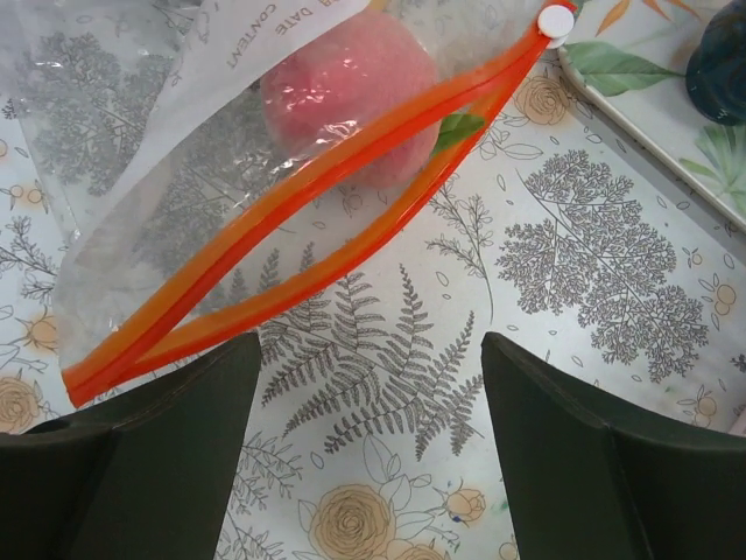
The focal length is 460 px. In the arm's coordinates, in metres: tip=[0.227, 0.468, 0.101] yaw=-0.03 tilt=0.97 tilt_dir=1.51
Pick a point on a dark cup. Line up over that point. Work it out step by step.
Dark cup: at (716, 70)
Where the gripper would land: (363, 339)
Error right in the picture ≈ 0.167 m
Error up in the picture ≈ 0.129 m
Picture right, in the arm's axes = (cos(yaw), sin(yaw)) = (cos(-0.03), sin(-0.03)) = (1.000, -0.030)
Picture up, in the arm's axes = (-sin(yaw), cos(yaw)) = (0.030, 1.000)
Move = error right × picture right + error up × picture up = 0.167 × (1.000, -0.030) + 0.129 × (0.030, 1.000) = (0.171, 0.124) m
Goal = tip + move = (0.227, 0.468) + (0.171, 0.124) = (0.398, 0.592) m
Distance to move = √(0.171² + 0.124²) = 0.211 m
Already lined up (within 0.02 m)? 0.211 ≥ 0.02, so no
